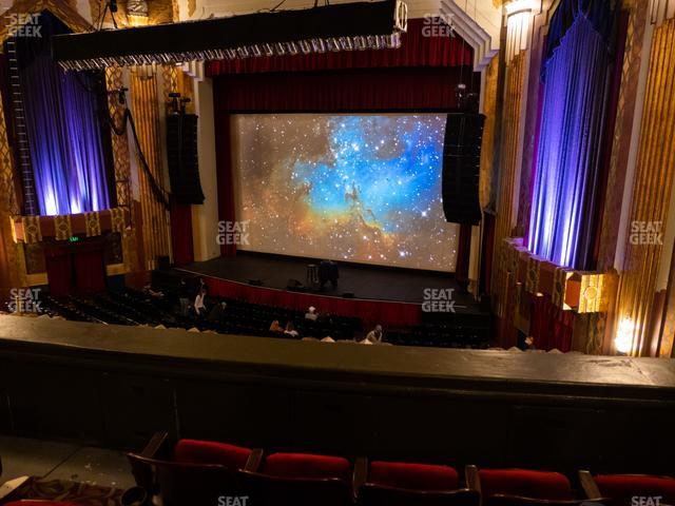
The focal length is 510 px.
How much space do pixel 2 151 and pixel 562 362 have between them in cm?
1180

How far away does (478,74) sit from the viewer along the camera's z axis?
395 inches

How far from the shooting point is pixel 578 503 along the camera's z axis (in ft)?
5.18

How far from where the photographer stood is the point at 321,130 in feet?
39.7

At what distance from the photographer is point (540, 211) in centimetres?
766

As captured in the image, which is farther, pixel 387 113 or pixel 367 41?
pixel 387 113

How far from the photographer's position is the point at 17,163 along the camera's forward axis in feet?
35.3

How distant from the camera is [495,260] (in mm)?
9602

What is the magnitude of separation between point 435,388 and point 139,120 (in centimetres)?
1194

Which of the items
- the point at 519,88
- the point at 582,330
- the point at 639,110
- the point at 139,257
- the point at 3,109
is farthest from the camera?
the point at 139,257

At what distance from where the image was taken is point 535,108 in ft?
25.9

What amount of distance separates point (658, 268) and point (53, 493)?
18.5ft

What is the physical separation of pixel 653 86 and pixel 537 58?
290cm

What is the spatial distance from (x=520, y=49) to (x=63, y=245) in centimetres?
1013

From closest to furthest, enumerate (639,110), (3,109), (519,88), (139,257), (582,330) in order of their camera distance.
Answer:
(639,110) < (582,330) < (519,88) < (3,109) < (139,257)

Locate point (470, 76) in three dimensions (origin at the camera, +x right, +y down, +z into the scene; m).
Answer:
(2.66, -3.52, 10.12)

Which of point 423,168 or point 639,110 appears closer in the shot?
point 639,110

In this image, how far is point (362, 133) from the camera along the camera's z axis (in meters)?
11.7

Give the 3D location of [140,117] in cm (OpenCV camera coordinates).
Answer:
(-469, -323, 1211)

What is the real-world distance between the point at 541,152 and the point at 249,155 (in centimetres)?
764

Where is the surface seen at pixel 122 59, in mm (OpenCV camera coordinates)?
(-3042, -2743, 7199)

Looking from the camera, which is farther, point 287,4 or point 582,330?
point 287,4

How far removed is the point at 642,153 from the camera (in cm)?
541
